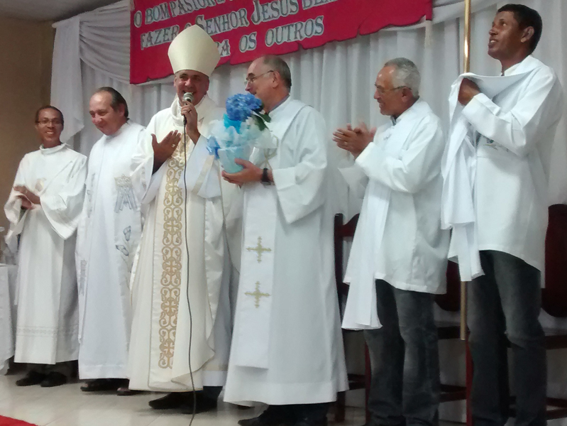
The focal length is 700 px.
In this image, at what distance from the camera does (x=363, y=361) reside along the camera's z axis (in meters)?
4.09

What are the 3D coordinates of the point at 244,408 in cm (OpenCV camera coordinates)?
(-22, 108, 388)

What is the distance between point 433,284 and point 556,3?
1.58 meters

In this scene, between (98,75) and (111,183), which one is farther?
(98,75)

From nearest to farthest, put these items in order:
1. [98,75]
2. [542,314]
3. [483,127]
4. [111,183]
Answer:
[483,127] < [542,314] < [111,183] < [98,75]

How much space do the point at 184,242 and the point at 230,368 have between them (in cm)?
75

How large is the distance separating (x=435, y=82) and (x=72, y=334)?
2888 mm

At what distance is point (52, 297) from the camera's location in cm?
470

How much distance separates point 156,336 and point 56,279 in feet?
4.56

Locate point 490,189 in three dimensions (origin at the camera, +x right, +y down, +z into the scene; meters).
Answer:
(0.79, -0.09, 2.70)

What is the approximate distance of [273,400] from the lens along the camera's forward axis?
320 cm

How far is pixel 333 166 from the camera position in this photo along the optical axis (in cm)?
359

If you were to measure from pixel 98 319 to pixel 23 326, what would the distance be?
756 millimetres

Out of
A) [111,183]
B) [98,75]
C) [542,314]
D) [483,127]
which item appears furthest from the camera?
[98,75]

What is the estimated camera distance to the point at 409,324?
2.93 meters

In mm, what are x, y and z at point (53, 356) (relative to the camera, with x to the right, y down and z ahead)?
(-1510, 939, 4605)

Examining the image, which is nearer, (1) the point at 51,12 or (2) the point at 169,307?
(2) the point at 169,307

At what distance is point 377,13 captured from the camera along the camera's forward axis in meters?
3.97

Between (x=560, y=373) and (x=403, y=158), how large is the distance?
133 cm

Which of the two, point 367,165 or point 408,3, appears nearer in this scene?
point 367,165

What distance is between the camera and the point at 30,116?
6.36m

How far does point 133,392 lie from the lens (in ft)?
14.0

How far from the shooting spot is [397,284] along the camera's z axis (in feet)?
9.62
